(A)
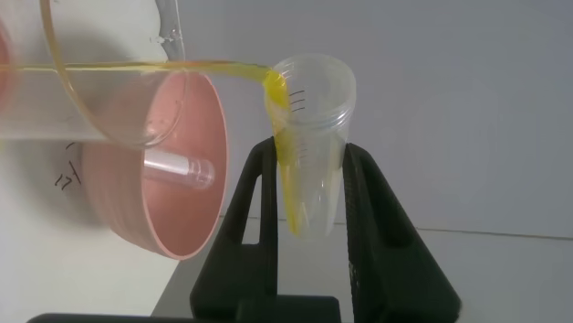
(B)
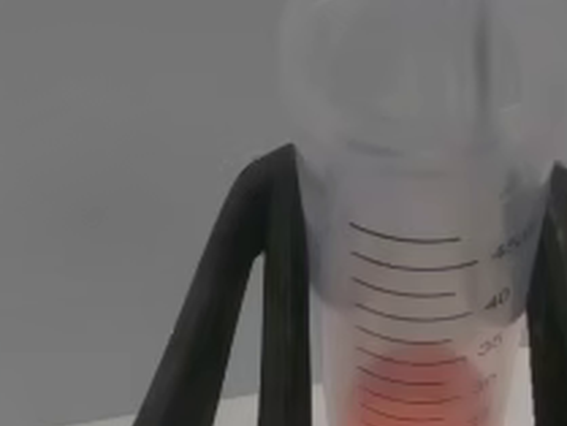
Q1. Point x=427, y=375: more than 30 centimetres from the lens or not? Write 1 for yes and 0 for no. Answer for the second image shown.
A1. 0

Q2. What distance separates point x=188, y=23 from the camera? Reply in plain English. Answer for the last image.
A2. In camera coordinates, point x=188, y=23 has a depth of 31.4 centimetres.

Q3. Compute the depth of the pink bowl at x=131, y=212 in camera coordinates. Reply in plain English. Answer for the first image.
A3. The camera is separated from the pink bowl at x=131, y=212 by 17.2 centimetres.

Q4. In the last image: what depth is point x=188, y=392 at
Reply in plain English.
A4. The distance from the camera to point x=188, y=392 is 8.6 centimetres.

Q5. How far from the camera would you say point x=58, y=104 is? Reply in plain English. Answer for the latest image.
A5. The distance between the lens and point x=58, y=104 is 33.2 centimetres.

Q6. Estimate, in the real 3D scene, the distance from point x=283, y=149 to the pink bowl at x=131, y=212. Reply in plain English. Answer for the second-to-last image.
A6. Taking depth into account, point x=283, y=149 and the pink bowl at x=131, y=212 are 10.8 centimetres apart.

